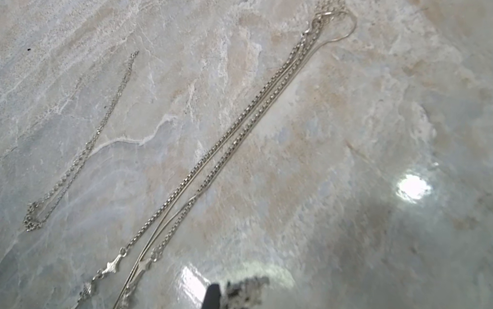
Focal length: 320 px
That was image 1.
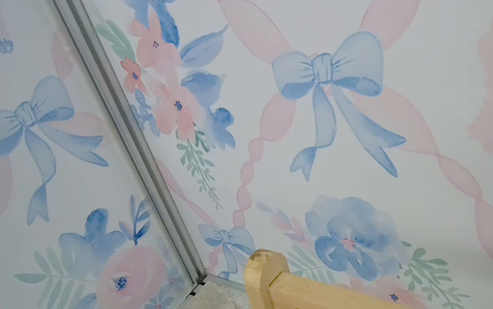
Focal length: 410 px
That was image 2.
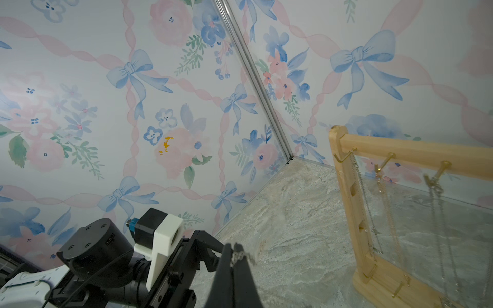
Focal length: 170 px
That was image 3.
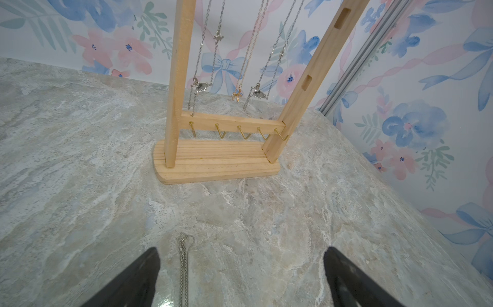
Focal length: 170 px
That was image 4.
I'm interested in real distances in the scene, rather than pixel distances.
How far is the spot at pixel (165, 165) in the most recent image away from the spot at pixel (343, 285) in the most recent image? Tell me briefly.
Straight line: 0.264 metres.
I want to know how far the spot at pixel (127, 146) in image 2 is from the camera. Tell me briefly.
I'd estimate 0.760 metres.
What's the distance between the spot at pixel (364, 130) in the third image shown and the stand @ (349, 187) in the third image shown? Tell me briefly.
I'd say 0.337 metres.
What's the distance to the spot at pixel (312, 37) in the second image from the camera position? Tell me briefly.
Roughly 0.474 metres from the viewpoint.
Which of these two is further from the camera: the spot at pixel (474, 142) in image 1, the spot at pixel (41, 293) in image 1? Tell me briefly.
The spot at pixel (41, 293) in image 1, I'd say.
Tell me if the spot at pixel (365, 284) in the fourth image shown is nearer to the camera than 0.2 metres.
yes
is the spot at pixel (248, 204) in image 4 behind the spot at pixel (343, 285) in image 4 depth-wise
yes
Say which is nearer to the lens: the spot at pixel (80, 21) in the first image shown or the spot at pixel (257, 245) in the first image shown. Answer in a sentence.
The spot at pixel (257, 245) in the first image shown is closer to the camera.
